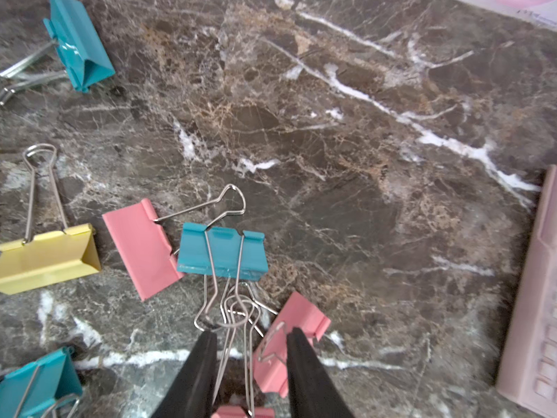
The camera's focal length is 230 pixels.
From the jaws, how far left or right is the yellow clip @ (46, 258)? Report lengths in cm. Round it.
12 centimeters to the left.
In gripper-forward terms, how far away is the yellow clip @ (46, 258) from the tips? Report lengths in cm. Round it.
About 4 centimeters.
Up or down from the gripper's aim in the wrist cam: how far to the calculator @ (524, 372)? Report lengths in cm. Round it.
6 centimeters down.
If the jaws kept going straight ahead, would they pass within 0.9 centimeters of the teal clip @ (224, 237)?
Nope.
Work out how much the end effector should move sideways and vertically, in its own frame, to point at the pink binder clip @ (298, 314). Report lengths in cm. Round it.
3 centimeters to the right, 3 centimeters down.
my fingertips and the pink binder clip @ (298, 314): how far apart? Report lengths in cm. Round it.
About 6 centimeters.
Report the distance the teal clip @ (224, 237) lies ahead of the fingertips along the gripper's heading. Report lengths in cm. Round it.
About 6 centimeters.
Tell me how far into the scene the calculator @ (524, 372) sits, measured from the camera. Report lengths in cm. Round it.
About 14 centimeters.
